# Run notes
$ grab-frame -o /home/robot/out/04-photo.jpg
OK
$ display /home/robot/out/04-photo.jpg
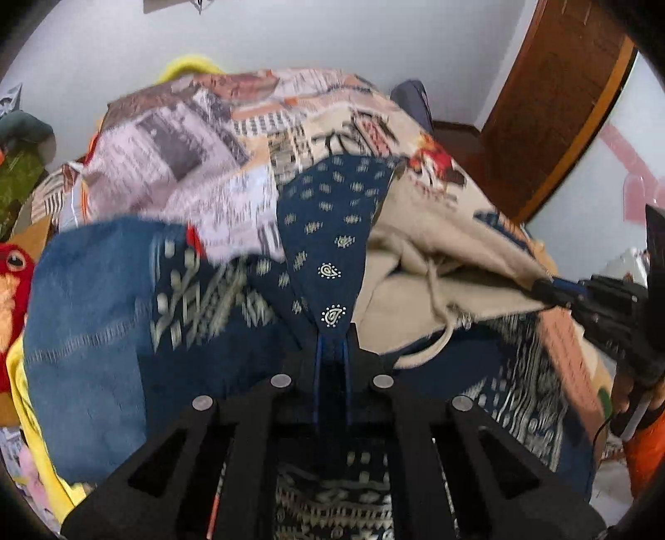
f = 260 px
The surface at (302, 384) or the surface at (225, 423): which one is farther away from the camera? The surface at (302, 384).
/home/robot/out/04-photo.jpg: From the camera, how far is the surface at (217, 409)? 63 millimeters.
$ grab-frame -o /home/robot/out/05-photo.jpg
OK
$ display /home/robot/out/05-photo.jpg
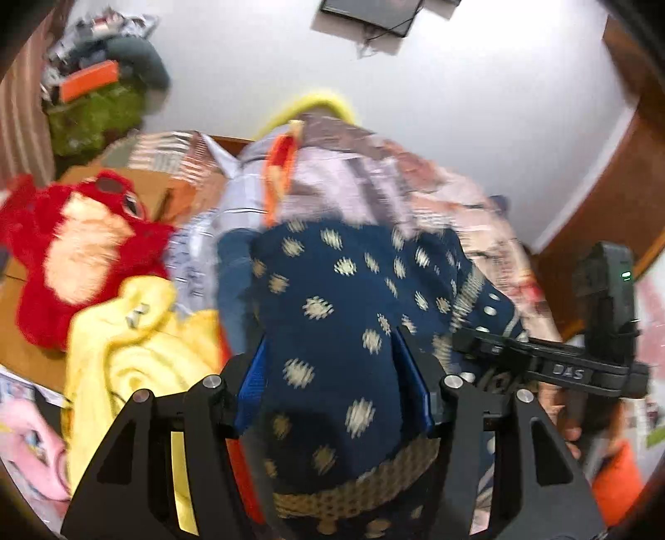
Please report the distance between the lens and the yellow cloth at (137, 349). 182 millimeters.
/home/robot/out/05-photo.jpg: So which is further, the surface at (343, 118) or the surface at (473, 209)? The surface at (343, 118).
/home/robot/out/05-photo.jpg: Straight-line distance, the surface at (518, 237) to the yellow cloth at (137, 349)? 2412 millimeters.
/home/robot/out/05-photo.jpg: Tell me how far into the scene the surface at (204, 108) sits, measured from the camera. 1011 millimeters.
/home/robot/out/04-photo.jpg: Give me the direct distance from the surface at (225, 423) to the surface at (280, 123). 508 millimeters.
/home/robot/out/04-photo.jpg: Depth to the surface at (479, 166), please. 1474 millimeters.
